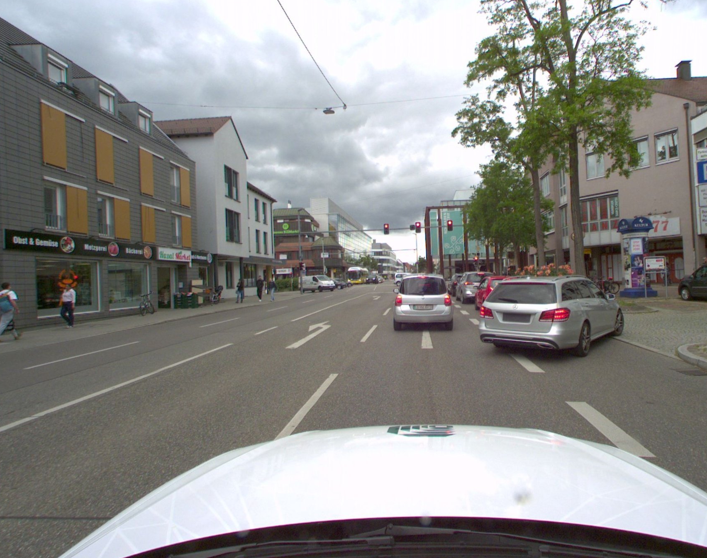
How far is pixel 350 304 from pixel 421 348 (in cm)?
1295

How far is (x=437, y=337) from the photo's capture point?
31.4 ft

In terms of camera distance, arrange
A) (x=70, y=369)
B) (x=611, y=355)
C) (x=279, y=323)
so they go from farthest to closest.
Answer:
(x=279, y=323)
(x=70, y=369)
(x=611, y=355)

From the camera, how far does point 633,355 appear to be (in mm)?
6708

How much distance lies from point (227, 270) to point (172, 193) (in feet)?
41.3

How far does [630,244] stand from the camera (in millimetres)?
18913

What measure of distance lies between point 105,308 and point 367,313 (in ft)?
38.3

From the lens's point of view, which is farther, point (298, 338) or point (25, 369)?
point (298, 338)

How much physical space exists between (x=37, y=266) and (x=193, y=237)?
1024 cm

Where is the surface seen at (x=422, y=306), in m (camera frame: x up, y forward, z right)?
(-0.75, 10.70, 1.92)

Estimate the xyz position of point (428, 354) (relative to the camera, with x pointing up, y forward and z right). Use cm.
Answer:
(-141, 751, 147)

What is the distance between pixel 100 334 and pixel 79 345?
286cm

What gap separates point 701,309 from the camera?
12.9 meters

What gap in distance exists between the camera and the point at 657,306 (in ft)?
47.4

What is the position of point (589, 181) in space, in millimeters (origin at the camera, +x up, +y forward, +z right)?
(7706, 29542, 18968)

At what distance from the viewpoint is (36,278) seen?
16.4 m

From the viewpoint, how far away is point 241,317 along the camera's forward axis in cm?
1705

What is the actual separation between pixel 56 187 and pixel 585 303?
63.0ft

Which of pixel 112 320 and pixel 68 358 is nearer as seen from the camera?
pixel 68 358

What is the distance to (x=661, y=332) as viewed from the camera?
8.91 metres

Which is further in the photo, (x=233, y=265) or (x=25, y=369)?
(x=233, y=265)

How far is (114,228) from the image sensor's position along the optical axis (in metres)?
20.0

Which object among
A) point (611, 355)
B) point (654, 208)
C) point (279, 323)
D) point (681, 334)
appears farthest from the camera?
point (654, 208)
